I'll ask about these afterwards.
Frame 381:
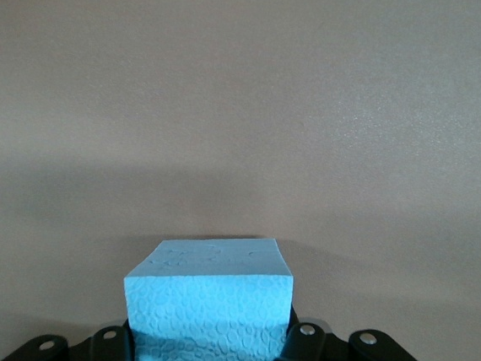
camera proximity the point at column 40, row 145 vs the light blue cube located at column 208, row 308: The light blue cube located at column 208, row 308.
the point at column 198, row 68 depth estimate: 18.2 cm.
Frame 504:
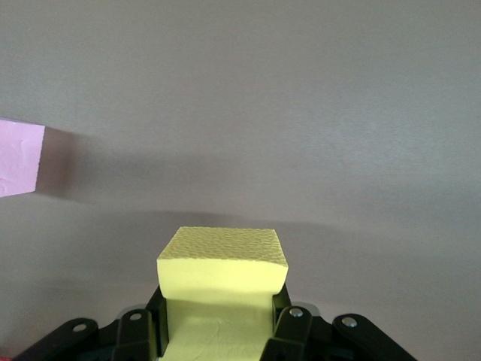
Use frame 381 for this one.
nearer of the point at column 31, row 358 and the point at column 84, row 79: The point at column 31, row 358.
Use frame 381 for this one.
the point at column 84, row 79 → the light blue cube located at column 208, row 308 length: 14.7 cm.
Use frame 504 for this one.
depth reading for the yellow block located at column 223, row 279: 12.3 cm.
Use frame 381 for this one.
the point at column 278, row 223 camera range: 18.7 cm.
